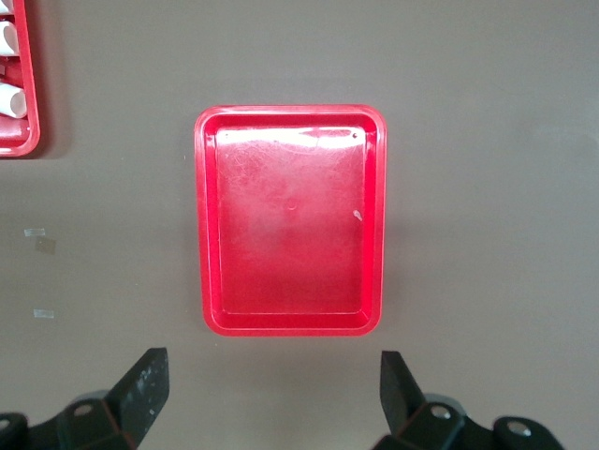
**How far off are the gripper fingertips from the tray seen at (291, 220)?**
38.7 centimetres.

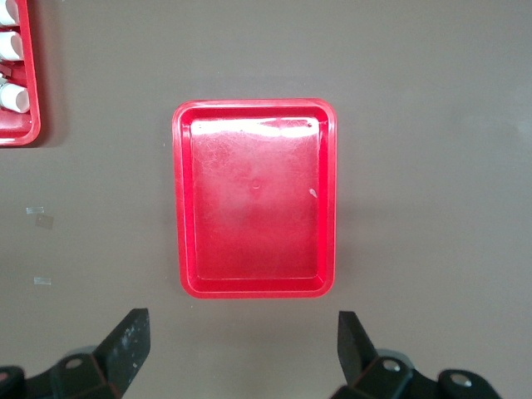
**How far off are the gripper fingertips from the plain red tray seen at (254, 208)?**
40.3 centimetres.

